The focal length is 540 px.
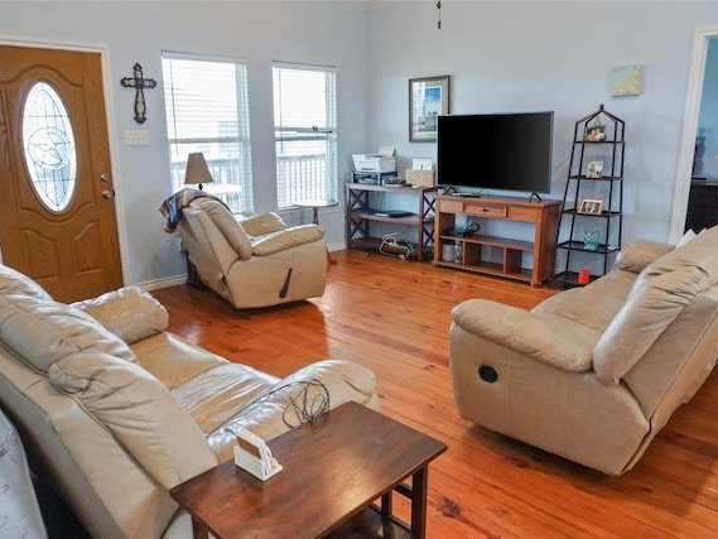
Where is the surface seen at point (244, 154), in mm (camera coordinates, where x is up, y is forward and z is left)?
(1141, 5365, 1143)

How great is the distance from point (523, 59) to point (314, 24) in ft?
7.17

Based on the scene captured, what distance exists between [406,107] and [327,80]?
0.94m

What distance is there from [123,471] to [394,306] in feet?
10.8

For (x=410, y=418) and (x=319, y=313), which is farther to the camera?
(x=319, y=313)

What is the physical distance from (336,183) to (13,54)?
341cm

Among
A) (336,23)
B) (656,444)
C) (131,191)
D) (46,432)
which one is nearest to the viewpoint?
(46,432)

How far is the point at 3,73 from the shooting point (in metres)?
3.82

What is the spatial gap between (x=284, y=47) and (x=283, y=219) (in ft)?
5.73

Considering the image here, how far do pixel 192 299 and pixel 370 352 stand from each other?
188 centimetres

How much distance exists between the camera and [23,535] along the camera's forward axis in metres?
1.19

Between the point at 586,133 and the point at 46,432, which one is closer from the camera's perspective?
the point at 46,432

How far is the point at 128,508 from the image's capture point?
1186 millimetres

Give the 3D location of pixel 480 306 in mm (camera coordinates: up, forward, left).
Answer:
(-150, 2240, -494)

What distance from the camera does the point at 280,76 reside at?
18.2 feet

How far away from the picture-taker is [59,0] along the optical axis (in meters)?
3.98

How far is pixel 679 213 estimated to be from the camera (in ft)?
14.7

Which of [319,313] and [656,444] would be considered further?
[319,313]

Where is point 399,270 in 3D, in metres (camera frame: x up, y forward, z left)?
(-0.01, 5.50, -0.40)

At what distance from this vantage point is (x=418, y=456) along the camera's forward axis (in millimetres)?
1293

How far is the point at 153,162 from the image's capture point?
4684mm

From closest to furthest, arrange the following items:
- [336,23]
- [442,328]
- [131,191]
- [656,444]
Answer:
1. [656,444]
2. [442,328]
3. [131,191]
4. [336,23]

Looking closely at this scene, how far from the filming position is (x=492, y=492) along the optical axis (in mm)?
2111
